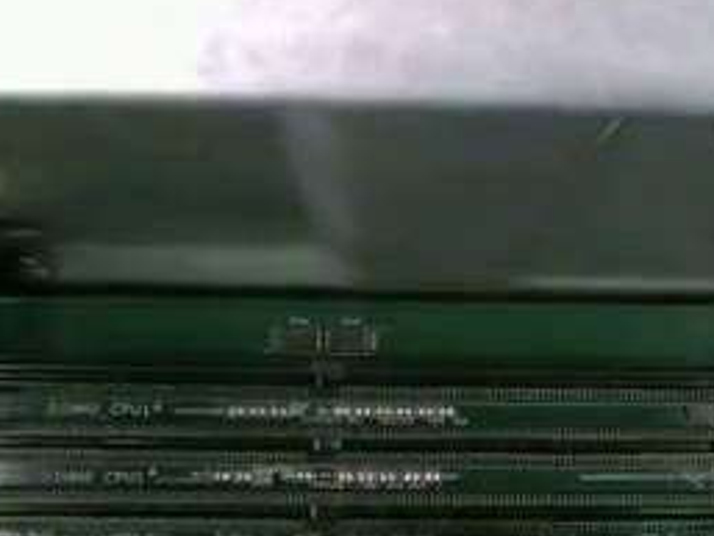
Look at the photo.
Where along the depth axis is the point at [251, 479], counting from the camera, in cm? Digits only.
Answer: 18.4
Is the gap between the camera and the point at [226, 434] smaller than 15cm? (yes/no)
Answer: no
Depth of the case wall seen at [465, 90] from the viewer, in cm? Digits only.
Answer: 4.0
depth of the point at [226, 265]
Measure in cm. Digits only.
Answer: 18.4
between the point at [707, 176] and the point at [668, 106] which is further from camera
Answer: point at [707, 176]
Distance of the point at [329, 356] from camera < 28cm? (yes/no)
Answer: yes
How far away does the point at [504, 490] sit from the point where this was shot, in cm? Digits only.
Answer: 18.2
